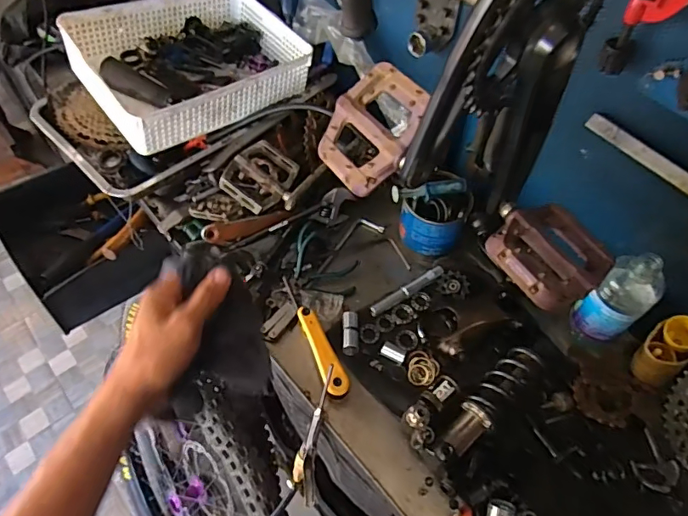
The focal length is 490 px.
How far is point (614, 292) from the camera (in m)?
0.612
